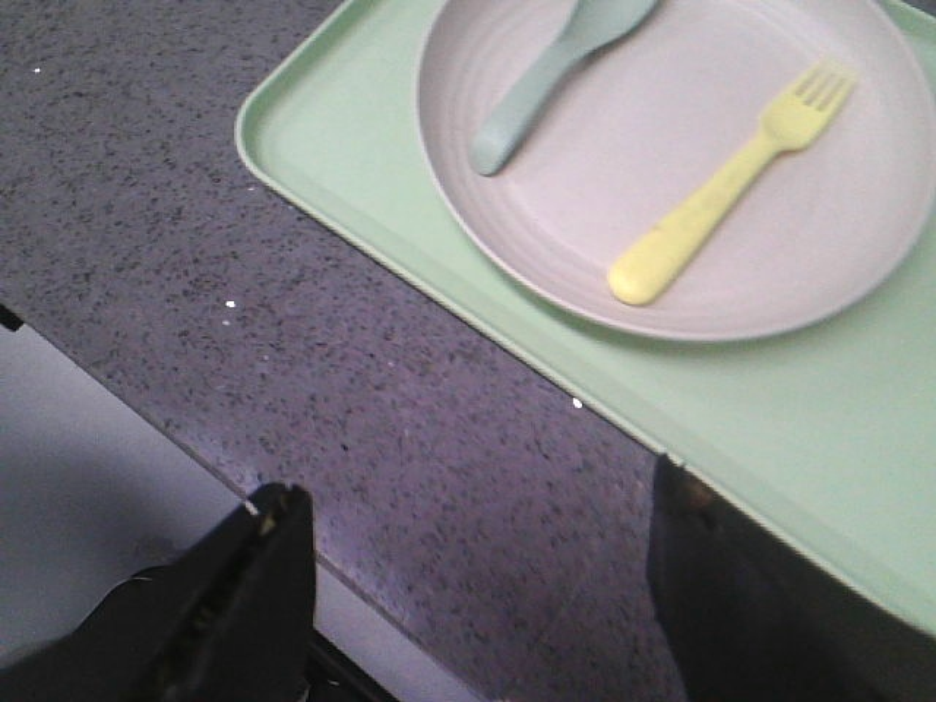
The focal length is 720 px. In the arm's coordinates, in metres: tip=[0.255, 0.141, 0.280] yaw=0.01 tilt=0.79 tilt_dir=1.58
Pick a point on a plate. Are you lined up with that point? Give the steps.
Plate: at (654, 113)
Going straight down, the gripper lands at: (484, 606)
Error right in the picture ≈ 0.088 m
Error up in the picture ≈ 0.219 m
Picture right, in the arm's axes = (cos(yaw), sin(yaw)) = (cos(0.01), sin(0.01)) = (1.000, 0.010)
Picture up, in the arm's axes = (-sin(yaw), cos(yaw)) = (-0.010, 1.000)
Move = error right * picture right + error up * picture up = 0.088 * (1.000, 0.010) + 0.219 * (-0.010, 1.000) = (0.086, 0.220) m
Target = tip + move = (0.255, 0.141) + (0.086, 0.220) = (0.341, 0.361) m
Length of the move = sqrt(0.086^2 + 0.220^2) = 0.236 m
Lined up (within 0.02 m)? 0.236 >= 0.02, so no
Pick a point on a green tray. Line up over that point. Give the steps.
Green tray: at (808, 424)
Going straight down, the gripper lands at: (484, 606)
Error right in the picture ≈ 0.132 m
Error up in the picture ≈ 0.066 m
Picture right, in the arm's axes = (cos(yaw), sin(yaw)) = (cos(0.01), sin(0.01)) = (1.000, 0.010)
Picture up, in the arm's axes = (-sin(yaw), cos(yaw)) = (-0.010, 1.000)
Move = error right * picture right + error up * picture up = 0.132 * (1.000, 0.010) + 0.066 * (-0.010, 1.000) = (0.131, 0.067) m
Target = tip + move = (0.255, 0.141) + (0.131, 0.067) = (0.386, 0.208) m
Length of the move = sqrt(0.131^2 + 0.067^2) = 0.147 m
Already lined up (within 0.02 m)? 0.147 >= 0.02, so no
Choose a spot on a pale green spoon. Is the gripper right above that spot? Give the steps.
Pale green spoon: at (595, 22)
Going straight down, the gripper lands at: (484, 606)
Error right in the picture ≈ 0.063 m
Error up in the picture ≈ 0.266 m
Picture right, in the arm's axes = (cos(yaw), sin(yaw)) = (cos(0.01), sin(0.01)) = (1.000, 0.010)
Picture up, in the arm's axes = (-sin(yaw), cos(yaw)) = (-0.010, 1.000)
Move = error right * picture right + error up * picture up = 0.063 * (1.000, 0.010) + 0.266 * (-0.010, 1.000) = (0.060, 0.267) m
Target = tip + move = (0.255, 0.141) + (0.060, 0.267) = (0.315, 0.408) m
Length of the move = sqrt(0.060^2 + 0.267^2) = 0.274 m
Lined up (within 0.02 m)? 0.274 >= 0.02, so no
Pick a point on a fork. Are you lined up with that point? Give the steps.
Fork: at (797, 116)
Going straight down, the gripper lands at: (484, 606)
Error right in the picture ≈ 0.154 m
Error up in the picture ≈ 0.213 m
Picture right, in the arm's axes = (cos(yaw), sin(yaw)) = (cos(0.01), sin(0.01)) = (1.000, 0.010)
Picture up, in the arm's axes = (-sin(yaw), cos(yaw)) = (-0.010, 1.000)
Move = error right * picture right + error up * picture up = 0.154 * (1.000, 0.010) + 0.213 * (-0.010, 1.000) = (0.152, 0.215) m
Target = tip + move = (0.255, 0.141) + (0.152, 0.215) = (0.407, 0.356) m
Length of the move = sqrt(0.152^2 + 0.215^2) = 0.263 m
Lined up (within 0.02 m)? 0.263 >= 0.02, so no
